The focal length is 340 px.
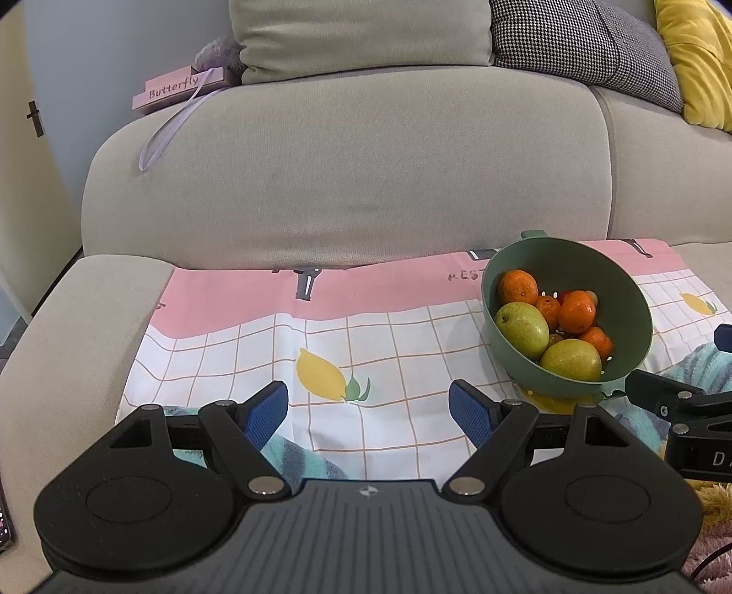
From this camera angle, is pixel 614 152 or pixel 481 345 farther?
pixel 614 152

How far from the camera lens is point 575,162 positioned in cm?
44.4

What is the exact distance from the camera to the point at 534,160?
1.451 feet

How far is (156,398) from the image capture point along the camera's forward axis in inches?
12.15

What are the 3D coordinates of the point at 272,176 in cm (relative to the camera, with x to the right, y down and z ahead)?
(-13.6, -17.8, 43.5)

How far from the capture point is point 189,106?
40.8 cm

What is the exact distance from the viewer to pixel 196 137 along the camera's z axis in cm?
40.9

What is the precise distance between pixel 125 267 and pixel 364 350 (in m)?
0.408

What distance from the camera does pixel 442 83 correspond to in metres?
0.408

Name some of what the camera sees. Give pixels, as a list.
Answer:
- armrest [69, 343]

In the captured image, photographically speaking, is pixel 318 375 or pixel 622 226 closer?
pixel 318 375

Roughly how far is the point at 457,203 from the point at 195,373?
406 millimetres

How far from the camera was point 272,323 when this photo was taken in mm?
375

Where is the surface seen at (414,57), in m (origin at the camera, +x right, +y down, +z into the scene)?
(0.064, -0.367, 0.408)

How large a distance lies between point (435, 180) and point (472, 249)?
4.60 inches

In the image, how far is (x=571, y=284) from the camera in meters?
0.362

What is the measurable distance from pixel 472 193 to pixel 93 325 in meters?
0.566
